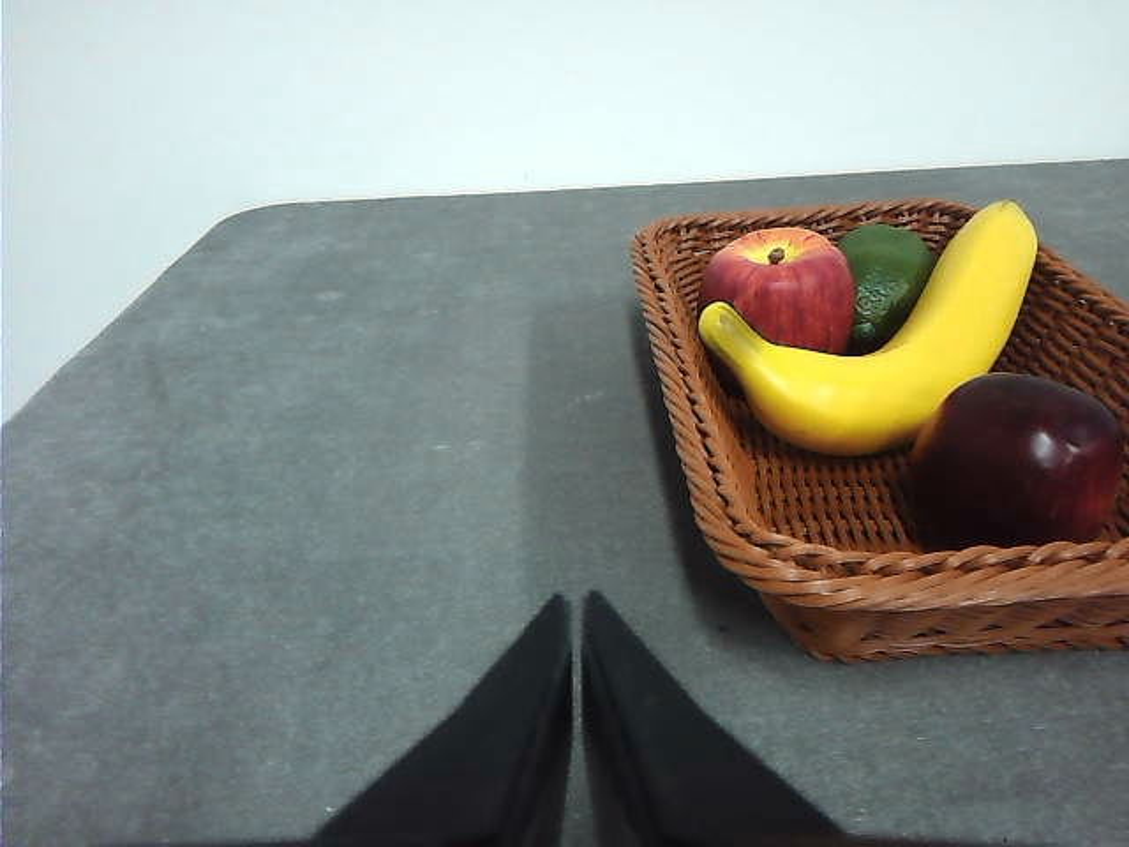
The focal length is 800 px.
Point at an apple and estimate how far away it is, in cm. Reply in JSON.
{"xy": [785, 277], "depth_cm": 33.6}
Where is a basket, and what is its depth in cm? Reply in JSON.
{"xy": [814, 528], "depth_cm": 29.9}
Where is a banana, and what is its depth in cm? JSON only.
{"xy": [829, 404], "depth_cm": 30.0}
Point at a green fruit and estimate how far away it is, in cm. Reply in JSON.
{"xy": [891, 260], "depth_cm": 38.0}
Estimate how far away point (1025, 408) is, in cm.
25.3
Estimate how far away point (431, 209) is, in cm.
67.1
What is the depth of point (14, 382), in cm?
76.5
